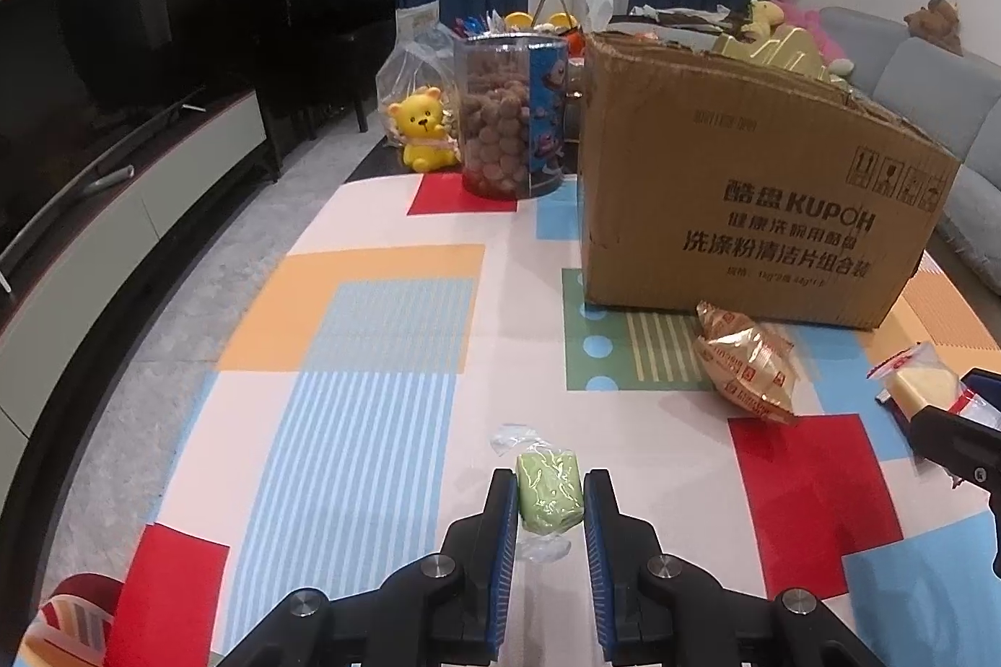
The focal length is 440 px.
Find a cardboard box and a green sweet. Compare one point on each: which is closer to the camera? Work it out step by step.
Cardboard box: at (769, 193), depth ≈ 20.2 cm
Green sweet: at (548, 473), depth ≈ 12.0 cm
Comparison: 12.0 < 20.2
Closer to the camera: green sweet
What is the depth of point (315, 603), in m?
0.063
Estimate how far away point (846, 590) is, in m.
0.158
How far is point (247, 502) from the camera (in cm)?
18.1
